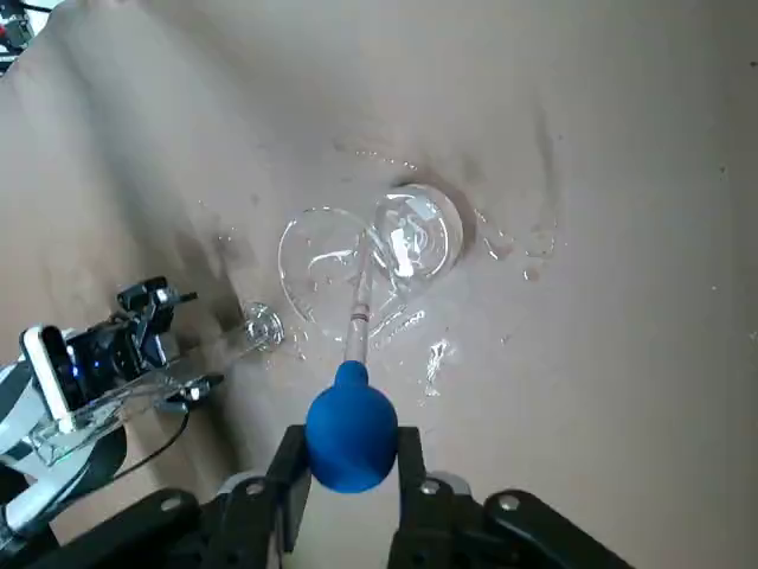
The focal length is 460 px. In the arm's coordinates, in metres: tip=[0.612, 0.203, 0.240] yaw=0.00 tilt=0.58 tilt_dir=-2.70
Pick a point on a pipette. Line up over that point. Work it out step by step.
Pipette: at (349, 427)
Spot straight below the gripper: (355, 447)
Offset right in the image ≈ 0.007 m
Offset up in the image ≈ 0.019 m
Image right, in the arm's axes = (cos(yaw), sin(yaw)) = (cos(0.00), sin(0.00)) = (1.000, 0.000)
Image up, in the arm's axes = (-sin(yaw), cos(yaw)) = (0.000, 1.000)
Move = offset right · image right + offset up · image up = 0.007 · (1.000, 0.000) + 0.019 · (0.000, 1.000) = (0.007, 0.019) m
New position = tip + move = (0.612, 0.203) + (0.007, 0.019) = (0.619, 0.222) m
Length of the move = √(0.007² + 0.019²) = 0.02025 m
Lined up already (within 0.02 m)? 0.02025 ≥ 0.02, so no
